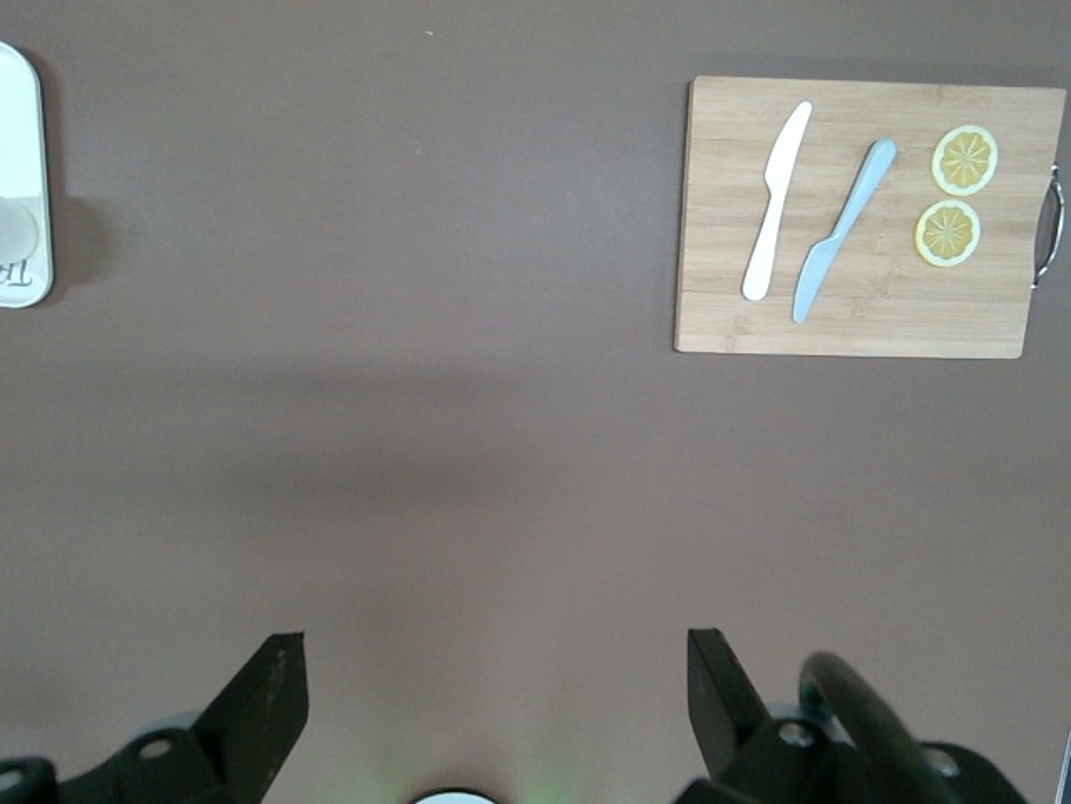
(1) Does the wooden cutting board measure less than 73 centimeters from side to side? Return a boolean.
Solution: true
(2) I'd like the distance from the camera to the wooden cutting board. Round it.
Solution: 60 centimeters
